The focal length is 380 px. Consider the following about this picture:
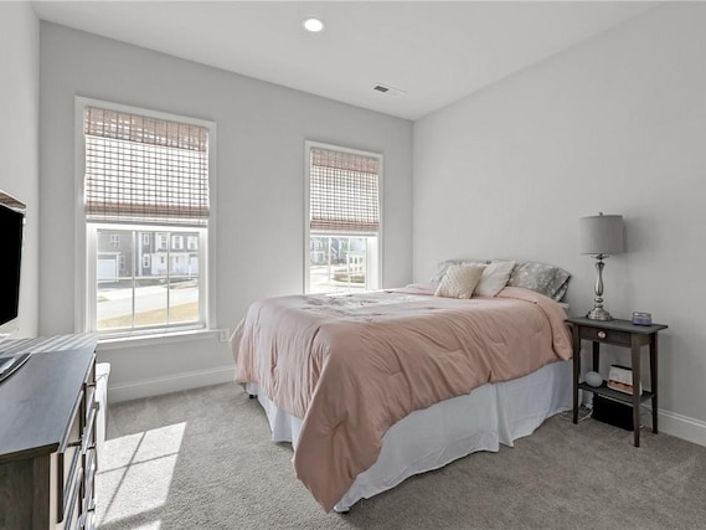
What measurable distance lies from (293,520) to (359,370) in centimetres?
70

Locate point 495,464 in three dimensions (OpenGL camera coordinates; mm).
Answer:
(788, -1100, -2086)

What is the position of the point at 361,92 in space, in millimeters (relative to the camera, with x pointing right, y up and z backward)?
(94, 1777, -3963)

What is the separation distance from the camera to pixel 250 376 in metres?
2.93

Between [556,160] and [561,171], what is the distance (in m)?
0.11

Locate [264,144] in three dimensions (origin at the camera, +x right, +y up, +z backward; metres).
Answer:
(-0.85, 1.17, -3.79)

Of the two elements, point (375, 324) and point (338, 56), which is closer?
point (375, 324)

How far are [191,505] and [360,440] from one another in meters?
0.86

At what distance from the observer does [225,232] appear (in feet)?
11.8

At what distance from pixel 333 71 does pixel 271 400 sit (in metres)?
2.85

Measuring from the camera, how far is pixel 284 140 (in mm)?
3897

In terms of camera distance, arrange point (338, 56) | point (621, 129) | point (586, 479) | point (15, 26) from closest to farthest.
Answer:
point (586, 479) → point (15, 26) → point (621, 129) → point (338, 56)

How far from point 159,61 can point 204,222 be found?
4.53 feet

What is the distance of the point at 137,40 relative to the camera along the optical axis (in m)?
3.15

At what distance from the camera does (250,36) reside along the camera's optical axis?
303 centimetres

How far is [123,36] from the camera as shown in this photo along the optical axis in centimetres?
309

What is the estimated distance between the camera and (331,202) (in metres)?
4.23

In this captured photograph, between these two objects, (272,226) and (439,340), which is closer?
(439,340)

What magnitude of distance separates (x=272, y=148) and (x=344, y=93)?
3.14 ft

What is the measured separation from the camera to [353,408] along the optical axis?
1692mm

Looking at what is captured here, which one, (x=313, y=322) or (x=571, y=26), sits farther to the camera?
(x=571, y=26)

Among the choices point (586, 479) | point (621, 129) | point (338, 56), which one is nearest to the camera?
point (586, 479)

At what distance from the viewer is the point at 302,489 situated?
75.3 inches
